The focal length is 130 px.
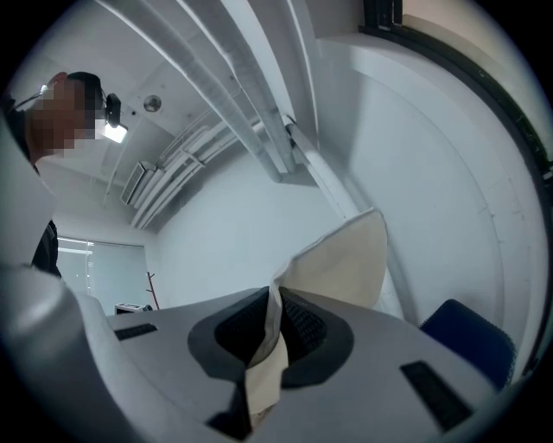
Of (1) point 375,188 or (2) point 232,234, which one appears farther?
(2) point 232,234

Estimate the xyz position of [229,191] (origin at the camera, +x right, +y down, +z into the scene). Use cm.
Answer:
(-58.3, -39.6, 157.8)

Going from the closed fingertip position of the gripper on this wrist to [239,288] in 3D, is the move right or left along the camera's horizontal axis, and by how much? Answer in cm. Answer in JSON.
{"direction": "left", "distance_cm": 36.7}

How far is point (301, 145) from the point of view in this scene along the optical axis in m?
0.831

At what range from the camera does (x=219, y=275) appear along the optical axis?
1.361m

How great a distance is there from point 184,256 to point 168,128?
1799 millimetres

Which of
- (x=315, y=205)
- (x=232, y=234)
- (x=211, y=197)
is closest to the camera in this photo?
(x=315, y=205)

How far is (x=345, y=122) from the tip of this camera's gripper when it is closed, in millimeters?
816

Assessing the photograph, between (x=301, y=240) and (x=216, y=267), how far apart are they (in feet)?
3.330

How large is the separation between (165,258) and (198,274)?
0.907 metres

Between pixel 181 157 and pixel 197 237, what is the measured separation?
1051 millimetres

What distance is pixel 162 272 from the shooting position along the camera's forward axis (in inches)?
68.33

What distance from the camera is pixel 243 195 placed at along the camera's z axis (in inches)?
58.89

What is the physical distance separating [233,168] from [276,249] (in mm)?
1218

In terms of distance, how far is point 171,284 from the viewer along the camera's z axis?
160.3 centimetres

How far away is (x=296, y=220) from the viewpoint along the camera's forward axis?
1.238 meters

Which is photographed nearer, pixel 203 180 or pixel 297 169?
pixel 297 169

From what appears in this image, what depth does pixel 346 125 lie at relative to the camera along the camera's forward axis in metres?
0.548

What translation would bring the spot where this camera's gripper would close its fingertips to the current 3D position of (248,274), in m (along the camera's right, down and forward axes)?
(-0.269, 0.474, 1.160)

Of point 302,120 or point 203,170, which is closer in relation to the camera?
point 302,120

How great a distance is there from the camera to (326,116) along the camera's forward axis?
66.4 centimetres

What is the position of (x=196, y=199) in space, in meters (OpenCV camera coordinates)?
(-1.180, -0.353, 1.768)

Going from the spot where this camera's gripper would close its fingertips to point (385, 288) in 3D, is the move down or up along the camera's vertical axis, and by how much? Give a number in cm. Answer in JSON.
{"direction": "down", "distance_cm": 30.3}

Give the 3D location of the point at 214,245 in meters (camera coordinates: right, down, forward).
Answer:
(-0.725, 0.266, 1.467)

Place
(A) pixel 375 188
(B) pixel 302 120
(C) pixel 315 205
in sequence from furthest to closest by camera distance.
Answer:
(C) pixel 315 205
(B) pixel 302 120
(A) pixel 375 188

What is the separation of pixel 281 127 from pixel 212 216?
1286 mm

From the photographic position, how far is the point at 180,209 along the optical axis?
6.134 ft
